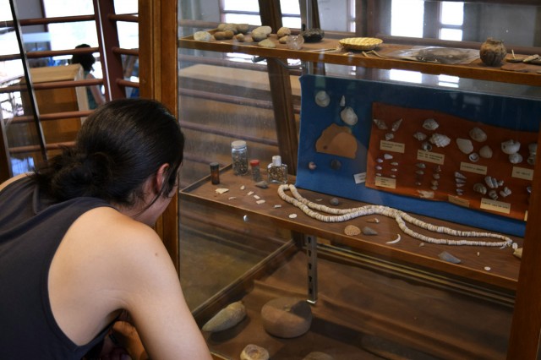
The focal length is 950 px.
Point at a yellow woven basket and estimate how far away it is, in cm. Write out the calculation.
Position in the image: (360, 43)
Endpoints: (339, 42), (382, 41)
Size in the image = √((382 - 339)² + (42 - 41)²) = 43 px
Physical size ≈ 8.0 cm
Depth = focal length × physical size / size in the image = 950 × 8.0 / 43 = 176.7 cm
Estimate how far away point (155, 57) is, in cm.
202.3
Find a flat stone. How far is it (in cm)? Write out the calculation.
Position in the image: (286, 317)
Endpoints: (261, 317), (311, 317)
Size in the image = 311 - 261 = 50 px
Physical size ≈ 10.9 cm
Depth = focal length × physical size / size in the image = 950 × 10.9 / 50 = 207.1 cm
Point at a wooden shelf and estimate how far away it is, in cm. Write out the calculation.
Position in the image: (361, 242)
Endpoints: (183, 189), (516, 273)
Size in the image = √((516 - 183)² + (273 - 189)²) = 343 px
Physical size ≈ 67.0 cm
Depth = focal length × physical size / size in the image = 950 × 67.0 / 343 = 185.6 cm
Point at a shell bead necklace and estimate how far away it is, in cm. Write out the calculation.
Position in the image: (388, 213)
Endpoints: (278, 194), (510, 245)
Size in the image = √((510 - 278)² + (245 - 194)²) = 238 px
Physical size ≈ 47.8 cm
Depth = focal length × physical size / size in the image = 950 × 47.8 / 238 = 190.8 cm
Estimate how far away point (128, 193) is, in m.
1.669
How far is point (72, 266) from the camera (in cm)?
153.9
